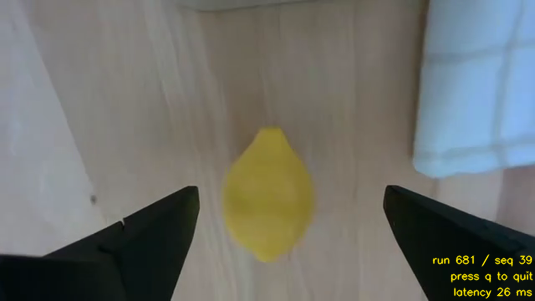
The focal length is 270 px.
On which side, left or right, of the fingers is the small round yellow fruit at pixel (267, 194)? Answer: Left.
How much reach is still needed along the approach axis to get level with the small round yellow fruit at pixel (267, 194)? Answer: 0.6 centimeters.
